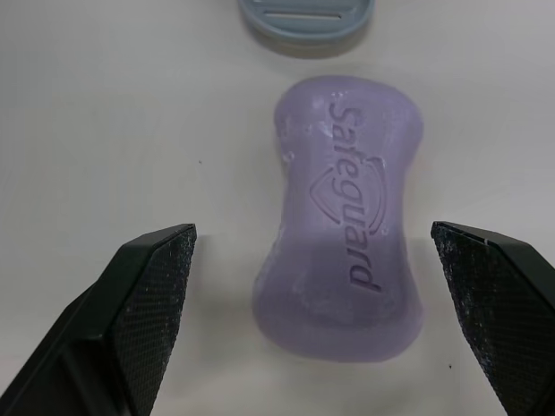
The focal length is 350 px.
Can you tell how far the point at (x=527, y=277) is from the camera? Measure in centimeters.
roughly 6 cm

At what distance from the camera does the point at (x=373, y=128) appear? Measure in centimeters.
roughly 11 cm

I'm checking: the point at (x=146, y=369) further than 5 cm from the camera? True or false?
true

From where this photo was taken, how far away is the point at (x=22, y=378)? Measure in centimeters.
roughly 5 cm

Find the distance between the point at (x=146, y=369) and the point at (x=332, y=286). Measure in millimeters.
roughly 47 mm

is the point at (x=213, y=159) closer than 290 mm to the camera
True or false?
true

